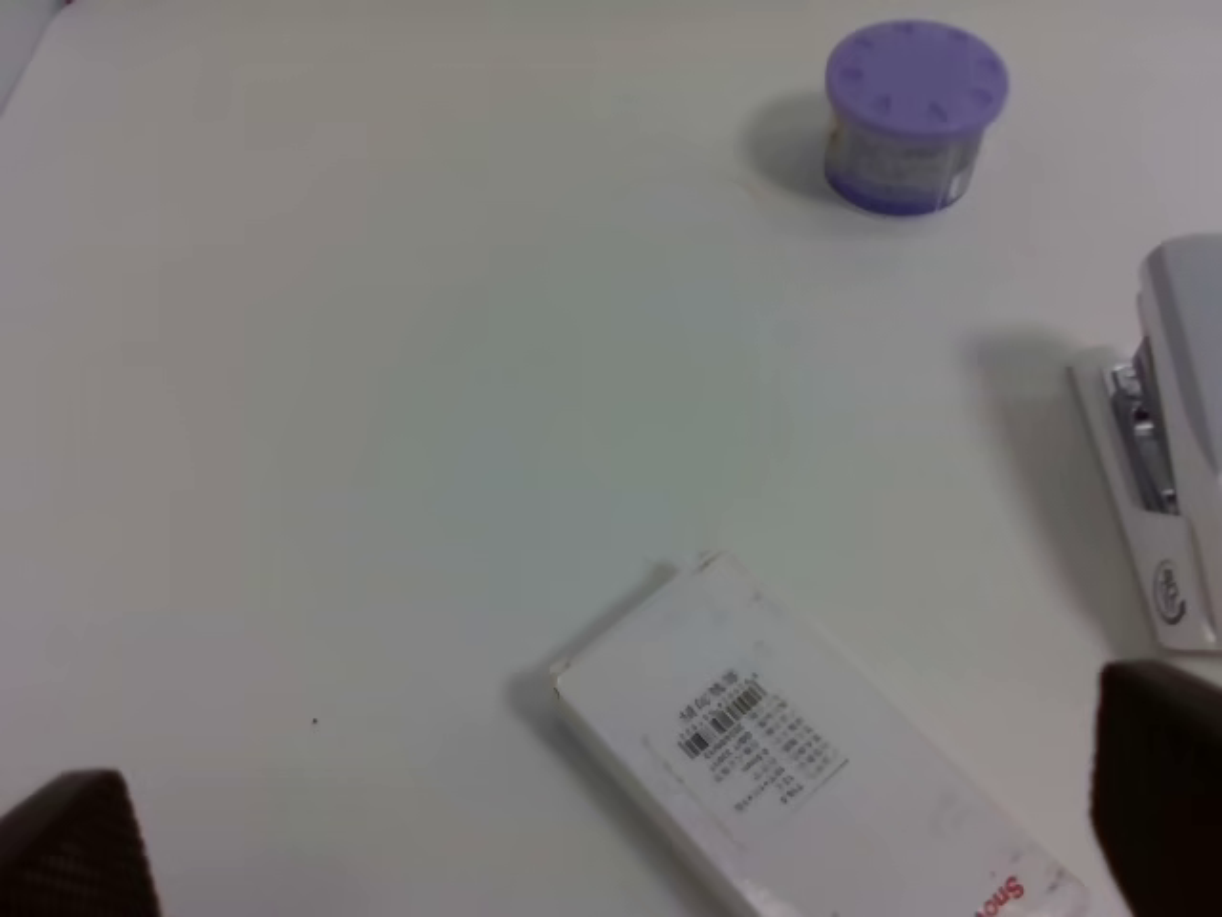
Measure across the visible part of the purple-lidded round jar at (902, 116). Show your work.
True size ≈ 6.4 cm
Edge pixels: (834, 115), (996, 119)
Apparent size = sqrt((996 - 834)^2 + (119 - 115)^2) = 162 px
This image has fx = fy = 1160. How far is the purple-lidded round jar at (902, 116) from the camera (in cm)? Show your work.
Depth = focal length * true size / apparent size = 1160 * 6.4 / 162 = 45.8 cm
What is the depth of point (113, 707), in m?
0.364
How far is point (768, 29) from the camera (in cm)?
62.3
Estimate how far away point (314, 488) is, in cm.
42.2
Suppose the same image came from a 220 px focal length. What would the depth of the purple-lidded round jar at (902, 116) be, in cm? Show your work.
Depth = focal length * true size / apparent size = 220 * 6.4 / 162 = 8.7 cm
